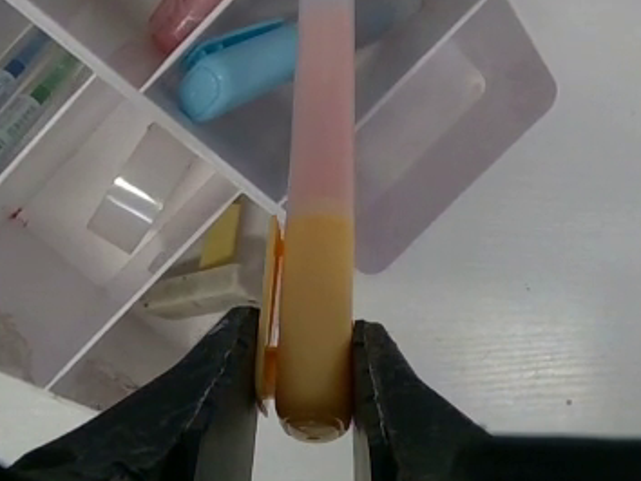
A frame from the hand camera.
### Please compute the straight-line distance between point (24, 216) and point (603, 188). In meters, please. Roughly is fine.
Looks like 0.25 m.

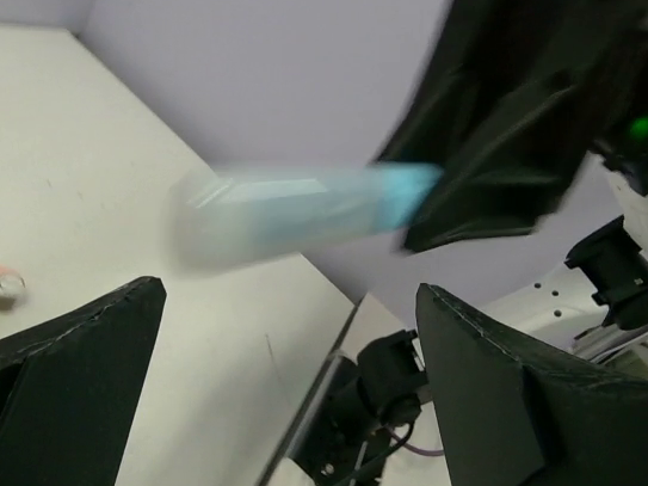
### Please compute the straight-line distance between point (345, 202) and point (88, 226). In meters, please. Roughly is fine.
Looks like 0.49 m.

